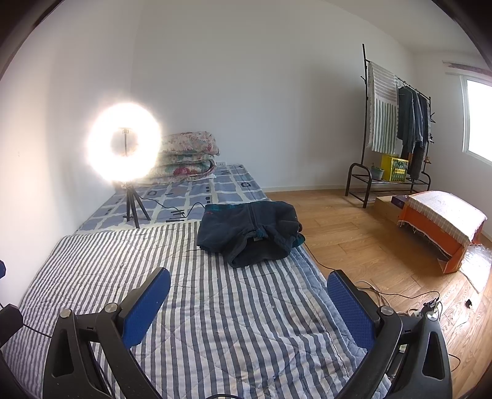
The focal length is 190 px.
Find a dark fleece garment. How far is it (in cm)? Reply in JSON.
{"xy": [251, 233], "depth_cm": 52.8}
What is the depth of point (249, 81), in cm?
152.4
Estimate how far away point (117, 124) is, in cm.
60.9
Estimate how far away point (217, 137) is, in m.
1.733
